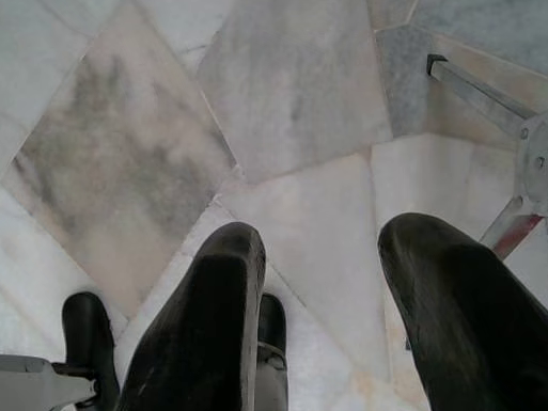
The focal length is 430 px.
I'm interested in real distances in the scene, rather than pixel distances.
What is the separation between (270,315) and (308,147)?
0.26 m

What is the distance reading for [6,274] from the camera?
0.67 m

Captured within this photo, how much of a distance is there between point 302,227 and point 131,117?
32.0 cm

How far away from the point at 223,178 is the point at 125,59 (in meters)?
0.25

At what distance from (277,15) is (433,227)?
2.182 ft

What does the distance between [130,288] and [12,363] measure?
257mm

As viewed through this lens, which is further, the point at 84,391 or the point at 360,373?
the point at 360,373

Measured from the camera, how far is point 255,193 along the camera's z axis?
66.6 cm

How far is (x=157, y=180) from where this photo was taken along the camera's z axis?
2.209 ft

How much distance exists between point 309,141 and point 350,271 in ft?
0.68

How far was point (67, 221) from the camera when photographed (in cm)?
67.6

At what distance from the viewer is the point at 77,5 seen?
0.70 meters

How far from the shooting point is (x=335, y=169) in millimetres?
663

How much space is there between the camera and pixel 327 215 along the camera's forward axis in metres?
0.66

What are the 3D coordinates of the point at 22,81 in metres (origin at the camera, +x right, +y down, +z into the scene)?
(-0.411, -0.203, 0.697)

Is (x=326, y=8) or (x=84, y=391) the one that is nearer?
(x=84, y=391)

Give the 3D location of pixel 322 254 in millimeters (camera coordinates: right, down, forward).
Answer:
(72, 74, 656)

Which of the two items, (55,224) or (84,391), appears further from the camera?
(55,224)

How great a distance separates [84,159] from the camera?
0.68m

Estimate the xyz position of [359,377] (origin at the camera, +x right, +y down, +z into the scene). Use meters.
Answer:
(0.126, 0.255, 0.643)

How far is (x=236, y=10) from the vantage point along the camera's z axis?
68.5 cm
